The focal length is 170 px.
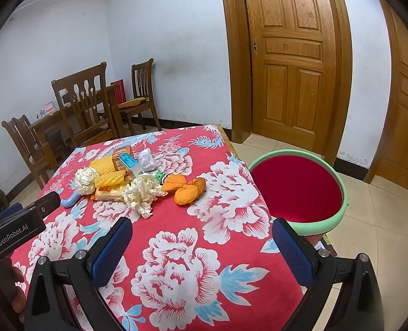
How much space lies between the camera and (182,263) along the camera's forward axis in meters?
0.174

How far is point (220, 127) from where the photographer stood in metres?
0.517

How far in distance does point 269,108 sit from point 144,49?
1.619 meters

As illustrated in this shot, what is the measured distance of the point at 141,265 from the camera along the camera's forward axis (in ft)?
0.565

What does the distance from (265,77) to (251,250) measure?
1.549m

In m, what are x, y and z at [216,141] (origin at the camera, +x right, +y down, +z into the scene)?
(0.032, -0.064, 0.432)

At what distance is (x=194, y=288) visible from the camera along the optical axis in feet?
0.481

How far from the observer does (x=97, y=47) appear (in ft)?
5.638

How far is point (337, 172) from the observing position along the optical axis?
1.063m

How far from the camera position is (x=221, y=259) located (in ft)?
0.574

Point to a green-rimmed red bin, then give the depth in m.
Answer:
[299,191], 0.417 m

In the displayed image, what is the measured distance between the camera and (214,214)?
235mm

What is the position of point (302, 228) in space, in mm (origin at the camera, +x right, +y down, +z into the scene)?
(153, 95, 209)

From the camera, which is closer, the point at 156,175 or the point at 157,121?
the point at 156,175

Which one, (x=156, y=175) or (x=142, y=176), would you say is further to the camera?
(x=156, y=175)

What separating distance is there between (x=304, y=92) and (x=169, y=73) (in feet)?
4.519

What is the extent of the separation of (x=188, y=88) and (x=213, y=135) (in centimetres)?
131.9

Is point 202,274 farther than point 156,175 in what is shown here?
No
